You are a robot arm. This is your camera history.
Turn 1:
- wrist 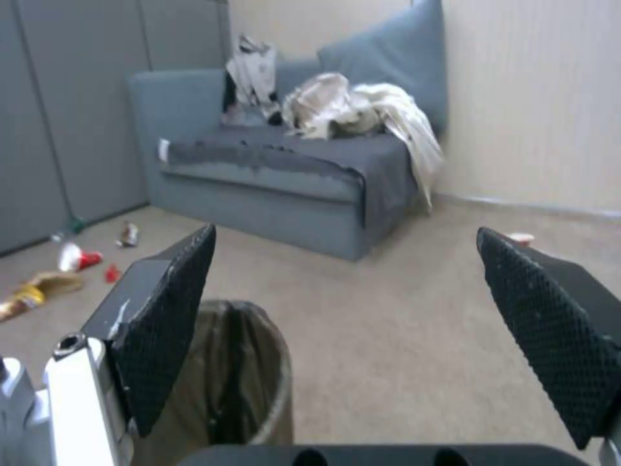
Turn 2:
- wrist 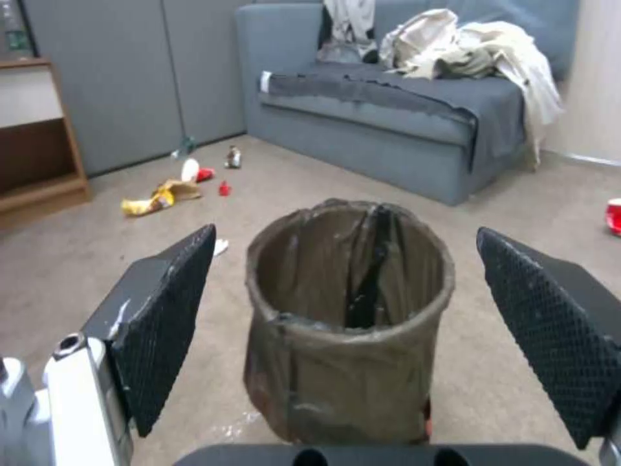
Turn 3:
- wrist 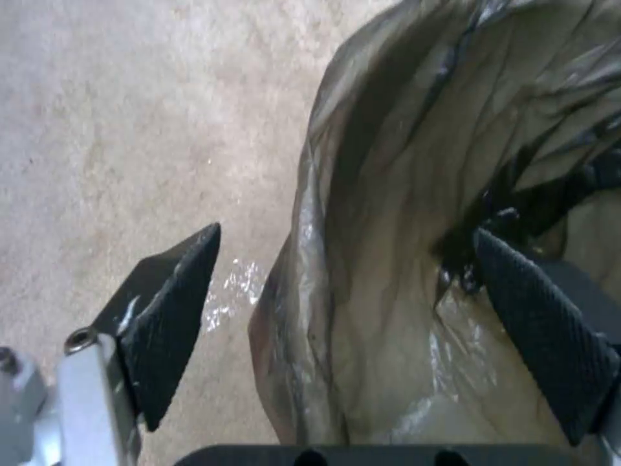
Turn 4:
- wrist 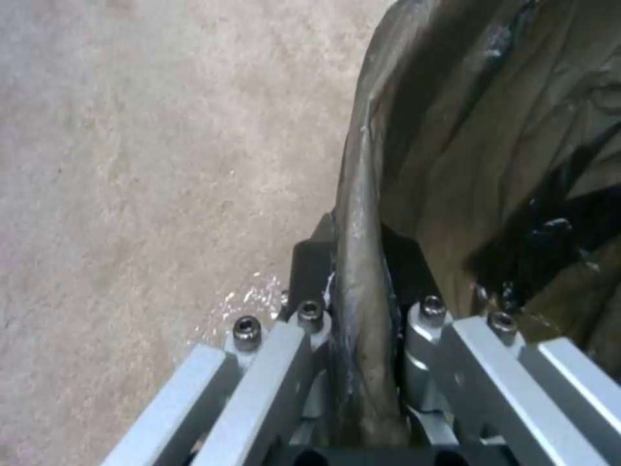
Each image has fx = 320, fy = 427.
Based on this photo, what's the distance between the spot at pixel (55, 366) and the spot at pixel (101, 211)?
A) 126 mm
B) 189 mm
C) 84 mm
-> A)
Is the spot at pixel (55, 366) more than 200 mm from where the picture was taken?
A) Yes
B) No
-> A)
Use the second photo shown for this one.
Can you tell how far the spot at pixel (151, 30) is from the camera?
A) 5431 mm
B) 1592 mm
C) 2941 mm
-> B)
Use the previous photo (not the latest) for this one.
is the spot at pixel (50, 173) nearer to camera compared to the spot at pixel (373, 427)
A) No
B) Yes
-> A)
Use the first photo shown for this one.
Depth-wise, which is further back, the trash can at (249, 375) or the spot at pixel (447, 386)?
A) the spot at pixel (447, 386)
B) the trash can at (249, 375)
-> A)
